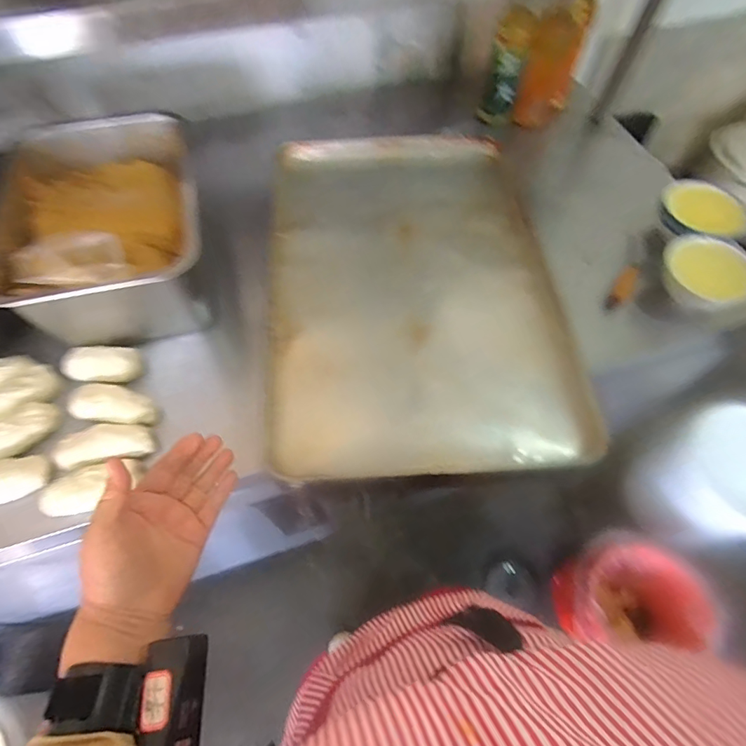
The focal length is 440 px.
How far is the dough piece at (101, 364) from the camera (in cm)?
62.6
